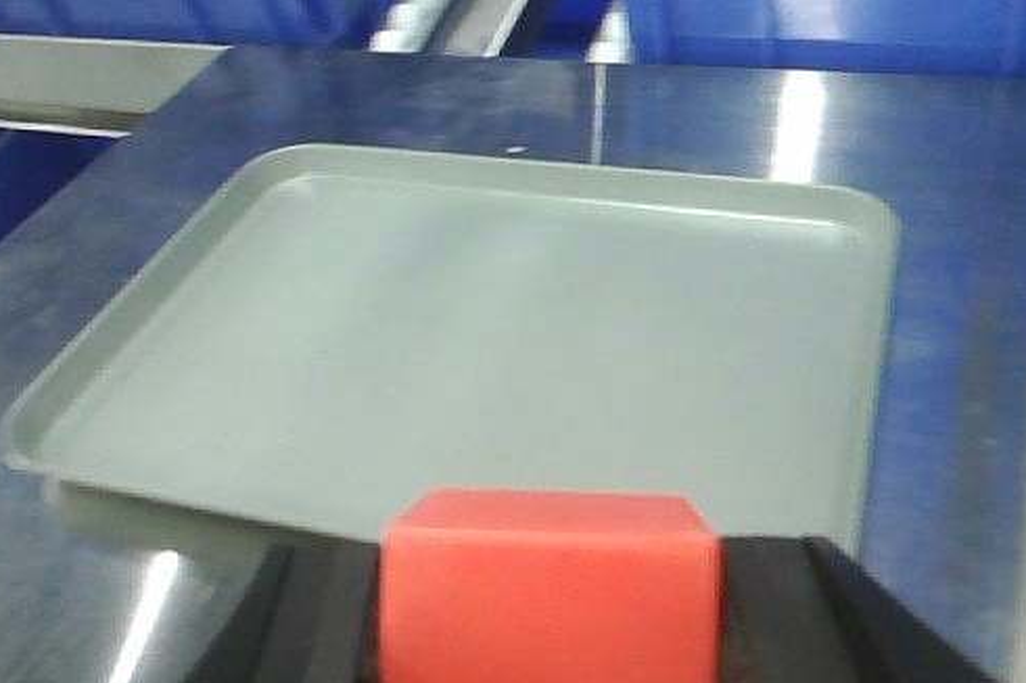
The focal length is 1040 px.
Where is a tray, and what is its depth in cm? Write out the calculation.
Position in the image: (370, 328)
Opposite edges: (92, 321), (876, 383)
Size in pixels = √((876 - 92)² + (383 - 321)²) = 786 px
True size ≈ 33.1 cm
Depth = focal length × true size / size in pixels = 1040 × 33.1 / 786 = 43.8 cm
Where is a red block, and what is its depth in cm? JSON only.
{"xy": [548, 621], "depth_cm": 9.7}
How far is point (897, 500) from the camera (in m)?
0.36
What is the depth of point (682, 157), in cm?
52.7
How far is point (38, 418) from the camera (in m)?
0.43
